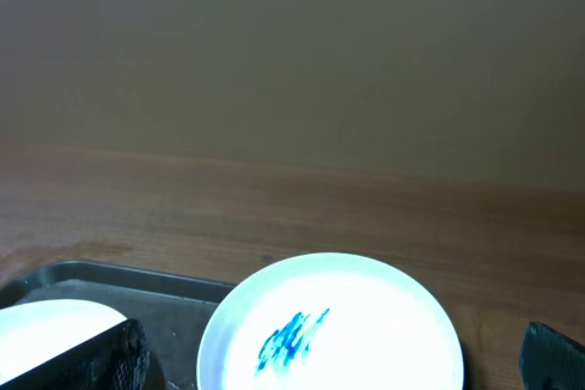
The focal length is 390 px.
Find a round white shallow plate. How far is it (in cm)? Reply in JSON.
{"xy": [330, 340], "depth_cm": 30.3}
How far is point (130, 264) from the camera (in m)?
0.40
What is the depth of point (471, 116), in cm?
56.5
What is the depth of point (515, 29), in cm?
50.2
